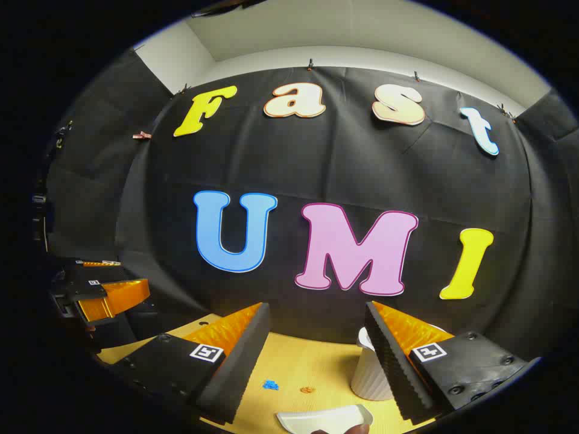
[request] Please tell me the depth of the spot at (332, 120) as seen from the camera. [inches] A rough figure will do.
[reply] 23 in
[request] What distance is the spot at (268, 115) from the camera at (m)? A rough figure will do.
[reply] 0.67 m
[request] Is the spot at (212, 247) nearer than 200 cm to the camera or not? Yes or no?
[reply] Yes
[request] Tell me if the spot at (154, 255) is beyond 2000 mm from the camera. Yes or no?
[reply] No
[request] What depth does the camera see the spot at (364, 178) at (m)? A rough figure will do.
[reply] 0.57 m
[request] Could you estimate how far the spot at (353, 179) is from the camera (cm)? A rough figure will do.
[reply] 58 cm
